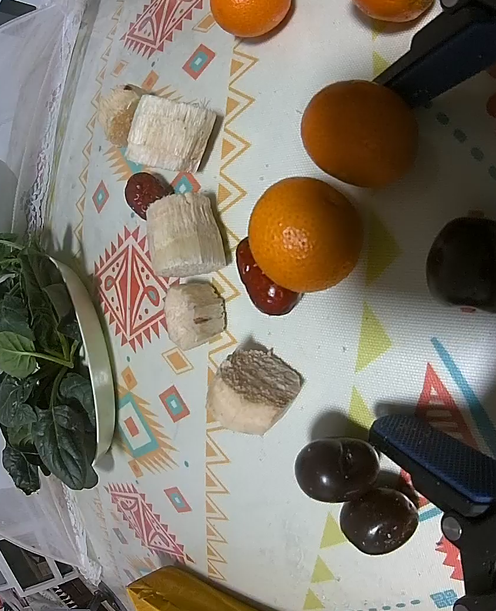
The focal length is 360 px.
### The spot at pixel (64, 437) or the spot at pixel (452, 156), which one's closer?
the spot at pixel (452, 156)

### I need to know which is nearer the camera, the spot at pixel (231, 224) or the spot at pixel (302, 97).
the spot at pixel (302, 97)

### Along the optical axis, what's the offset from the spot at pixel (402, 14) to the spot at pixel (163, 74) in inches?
~3.7in

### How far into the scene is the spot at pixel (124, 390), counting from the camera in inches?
~8.6in

